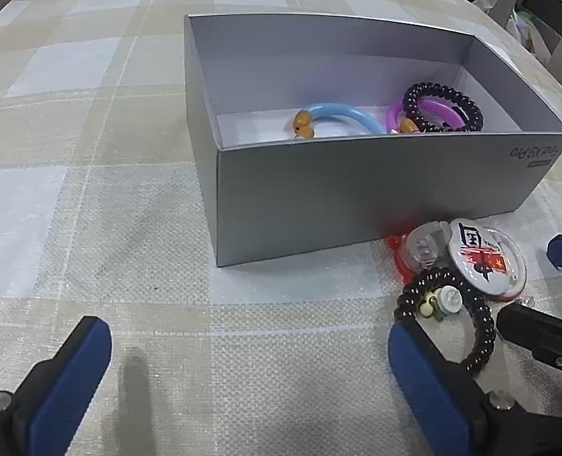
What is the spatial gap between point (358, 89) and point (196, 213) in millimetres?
123

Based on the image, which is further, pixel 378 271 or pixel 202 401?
pixel 378 271

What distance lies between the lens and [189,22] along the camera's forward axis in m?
0.144

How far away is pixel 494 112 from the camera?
0.197 m

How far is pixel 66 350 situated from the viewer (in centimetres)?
8.4

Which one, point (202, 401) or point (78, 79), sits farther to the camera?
point (78, 79)

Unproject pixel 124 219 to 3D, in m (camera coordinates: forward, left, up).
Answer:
(0.154, 0.068, 0.004)

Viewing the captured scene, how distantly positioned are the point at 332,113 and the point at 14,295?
0.606 ft

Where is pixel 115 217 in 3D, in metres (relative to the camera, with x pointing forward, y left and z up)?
(0.154, 0.073, 0.005)

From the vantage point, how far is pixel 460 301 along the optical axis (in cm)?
14.3

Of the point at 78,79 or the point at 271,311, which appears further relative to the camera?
the point at 78,79

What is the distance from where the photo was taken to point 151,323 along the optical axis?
130mm

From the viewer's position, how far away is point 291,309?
0.467 feet

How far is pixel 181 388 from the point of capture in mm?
118

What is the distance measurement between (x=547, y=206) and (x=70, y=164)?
291mm

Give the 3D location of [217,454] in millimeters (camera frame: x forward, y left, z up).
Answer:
(107, 20, -75)

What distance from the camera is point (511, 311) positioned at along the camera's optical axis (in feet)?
0.445

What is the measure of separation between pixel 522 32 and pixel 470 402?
1.793 meters

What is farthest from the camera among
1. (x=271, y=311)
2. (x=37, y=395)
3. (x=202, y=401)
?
(x=271, y=311)

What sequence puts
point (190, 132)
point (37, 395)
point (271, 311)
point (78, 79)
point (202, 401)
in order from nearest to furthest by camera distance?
point (37, 395)
point (202, 401)
point (271, 311)
point (190, 132)
point (78, 79)

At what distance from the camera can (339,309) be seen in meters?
0.145

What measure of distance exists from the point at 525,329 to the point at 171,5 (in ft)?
1.187

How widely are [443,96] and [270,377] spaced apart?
196 mm
